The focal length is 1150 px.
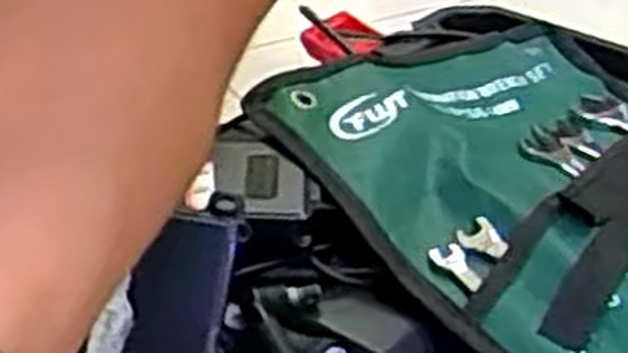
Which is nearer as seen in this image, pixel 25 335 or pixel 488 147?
pixel 25 335

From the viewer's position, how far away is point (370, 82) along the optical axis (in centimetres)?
55.8

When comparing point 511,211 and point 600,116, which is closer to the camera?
point 511,211

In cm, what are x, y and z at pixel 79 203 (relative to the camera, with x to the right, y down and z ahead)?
(-3.6, 0.4, 18.3)

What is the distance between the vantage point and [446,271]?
47.3 centimetres

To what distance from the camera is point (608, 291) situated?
1.476ft

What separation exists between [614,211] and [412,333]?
114 mm

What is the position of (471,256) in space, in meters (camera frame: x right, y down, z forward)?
(0.066, 0.033, 0.477)

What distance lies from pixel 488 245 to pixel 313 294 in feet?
0.253

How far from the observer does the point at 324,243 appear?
0.487 m

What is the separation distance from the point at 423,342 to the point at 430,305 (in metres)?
0.016

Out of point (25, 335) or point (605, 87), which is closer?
point (25, 335)

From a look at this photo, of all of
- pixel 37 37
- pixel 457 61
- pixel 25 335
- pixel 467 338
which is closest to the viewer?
pixel 25 335

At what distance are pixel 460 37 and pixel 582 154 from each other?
0.123m

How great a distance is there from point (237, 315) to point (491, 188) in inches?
4.92

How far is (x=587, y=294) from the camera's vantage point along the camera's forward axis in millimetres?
451

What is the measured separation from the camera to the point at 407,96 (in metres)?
0.533

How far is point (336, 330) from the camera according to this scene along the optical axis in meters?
0.466

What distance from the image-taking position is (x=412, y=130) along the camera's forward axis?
0.516m

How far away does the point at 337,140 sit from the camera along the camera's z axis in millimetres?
512

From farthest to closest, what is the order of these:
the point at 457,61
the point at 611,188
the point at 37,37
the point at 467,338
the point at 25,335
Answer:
the point at 457,61
the point at 611,188
the point at 467,338
the point at 37,37
the point at 25,335

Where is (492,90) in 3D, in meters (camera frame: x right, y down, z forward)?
(0.093, -0.045, 0.592)

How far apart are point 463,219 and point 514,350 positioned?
0.072 meters
